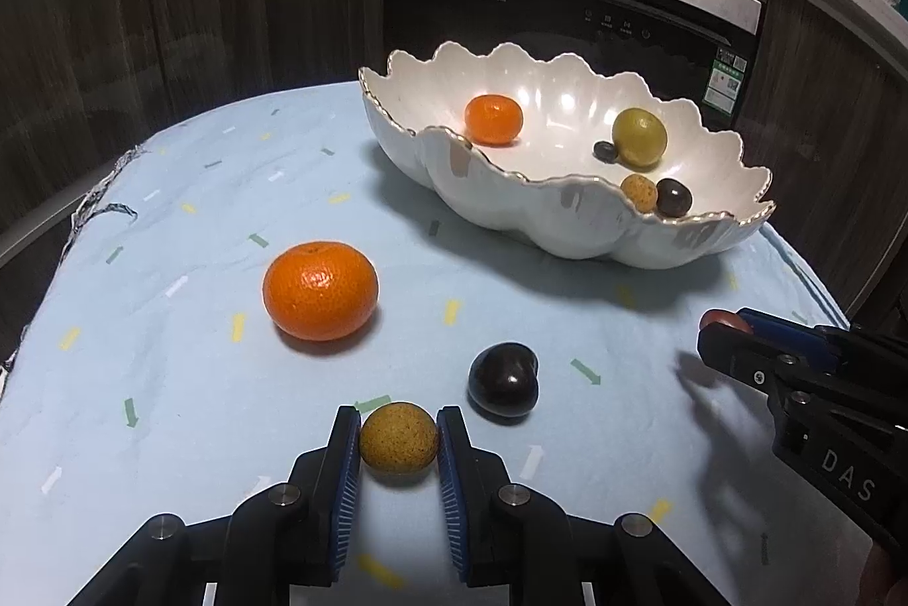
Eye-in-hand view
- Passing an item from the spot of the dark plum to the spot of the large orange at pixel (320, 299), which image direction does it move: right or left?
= left
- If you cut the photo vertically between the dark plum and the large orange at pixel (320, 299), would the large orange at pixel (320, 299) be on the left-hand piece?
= yes
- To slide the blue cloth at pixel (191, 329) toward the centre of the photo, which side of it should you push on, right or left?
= left
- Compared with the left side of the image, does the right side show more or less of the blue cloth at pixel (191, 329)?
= less
